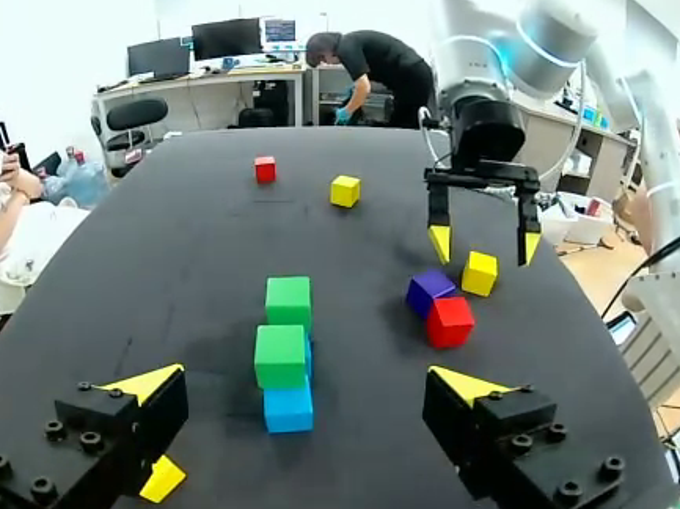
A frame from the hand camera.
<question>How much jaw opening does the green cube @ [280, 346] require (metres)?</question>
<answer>0.029m.</answer>
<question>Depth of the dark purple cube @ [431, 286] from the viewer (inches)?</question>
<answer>10.7in.</answer>
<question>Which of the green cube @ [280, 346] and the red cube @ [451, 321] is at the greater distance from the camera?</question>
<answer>The red cube.</answer>
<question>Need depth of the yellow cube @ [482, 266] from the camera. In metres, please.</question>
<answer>0.293m.</answer>
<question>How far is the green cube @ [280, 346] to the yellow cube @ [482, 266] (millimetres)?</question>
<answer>219mm.</answer>
